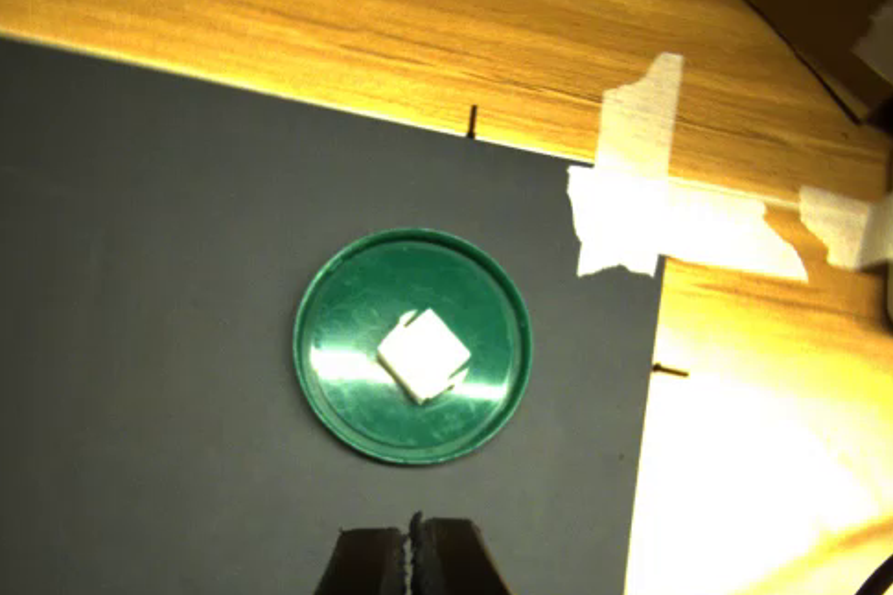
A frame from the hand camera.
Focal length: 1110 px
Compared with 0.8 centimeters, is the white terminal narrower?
no
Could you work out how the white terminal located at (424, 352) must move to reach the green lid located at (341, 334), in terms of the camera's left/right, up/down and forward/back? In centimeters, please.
2.3 centimeters left, then 0.5 centimeters up, then 0.4 centimeters forward
